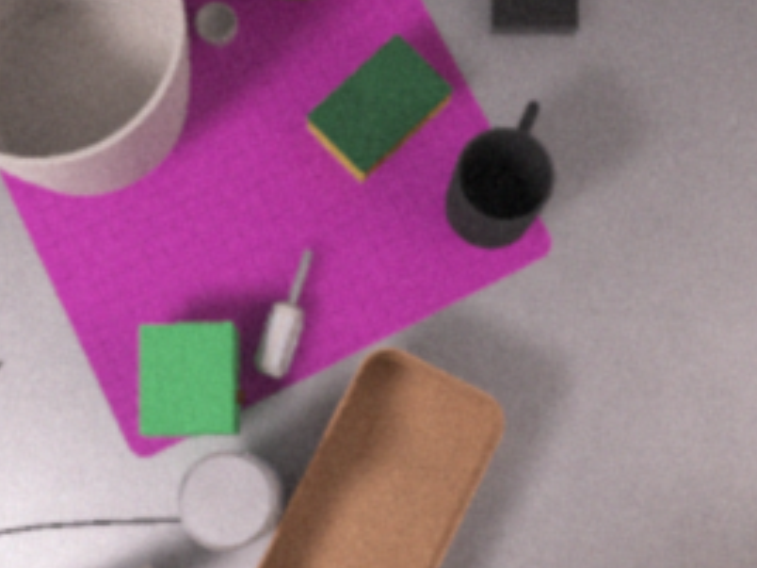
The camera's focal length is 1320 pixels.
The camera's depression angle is 81°.
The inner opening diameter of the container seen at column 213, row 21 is 29 mm.
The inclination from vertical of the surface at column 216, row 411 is 90°.
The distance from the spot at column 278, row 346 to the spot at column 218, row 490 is 148 mm.
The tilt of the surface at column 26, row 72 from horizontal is 0°.
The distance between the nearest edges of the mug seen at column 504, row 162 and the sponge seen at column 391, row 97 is 45 mm.
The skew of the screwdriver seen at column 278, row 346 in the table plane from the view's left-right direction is 72°.
